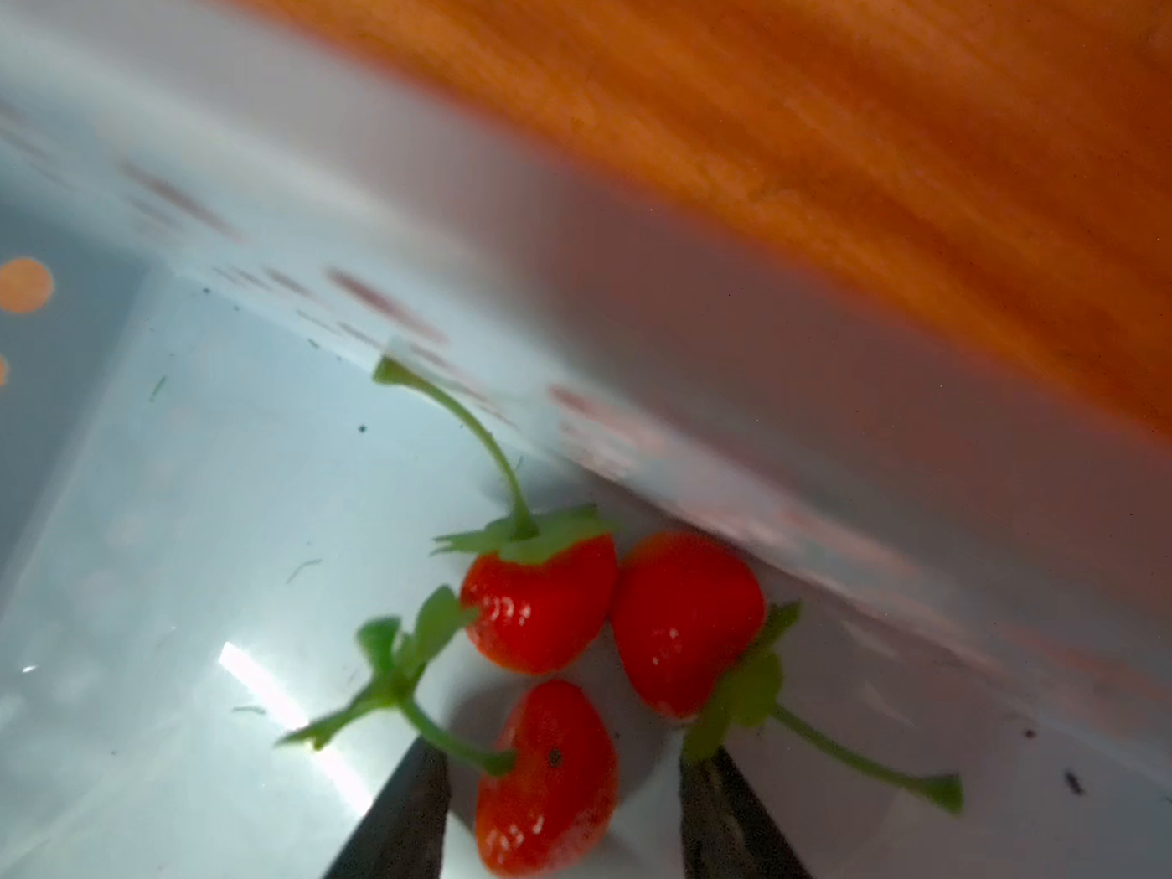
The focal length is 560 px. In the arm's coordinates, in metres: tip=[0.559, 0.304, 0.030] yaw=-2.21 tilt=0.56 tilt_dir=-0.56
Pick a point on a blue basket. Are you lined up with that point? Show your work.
Blue basket: at (145, 516)
Where the gripper would land: (573, 766)
Gap right in the image ≈ -0.082 m
Gap up in the image ≈ 0.039 m
Image right, in the arm's axes = (cos(yaw), sin(yaw)) = (cos(-2.21), sin(-2.21)) = (-0.597, -0.803)
Image up, in the arm's axes = (-sin(yaw), cos(yaw)) = (0.803, -0.597)
Move = gap right · image right + gap up · image up = -0.082 · (-0.597, -0.803) + 0.039 · (0.803, -0.597) = (0.080, 0.043) m
New position = tip + move = (0.559, 0.304) + (0.080, 0.043) = (0.639, 0.347) m
Distance to move = √(0.080² + 0.043²) = 0.091 m
Lined up (within 0.02 m)? 0.091 ≥ 0.02, so no
